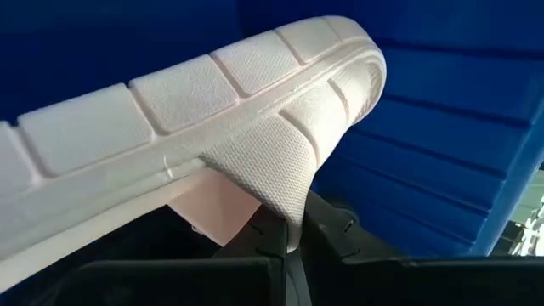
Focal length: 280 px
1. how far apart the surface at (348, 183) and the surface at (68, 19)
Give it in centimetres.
Straight line: 19.8 centimetres.
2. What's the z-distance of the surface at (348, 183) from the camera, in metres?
It's 0.215 metres away.
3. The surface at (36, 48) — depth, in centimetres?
Around 12.8 centimetres.
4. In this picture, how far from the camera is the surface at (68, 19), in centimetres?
Estimated at 13.3 centimetres.
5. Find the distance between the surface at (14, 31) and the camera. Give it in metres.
Looks like 0.121 metres.
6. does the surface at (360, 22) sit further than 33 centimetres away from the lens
No.
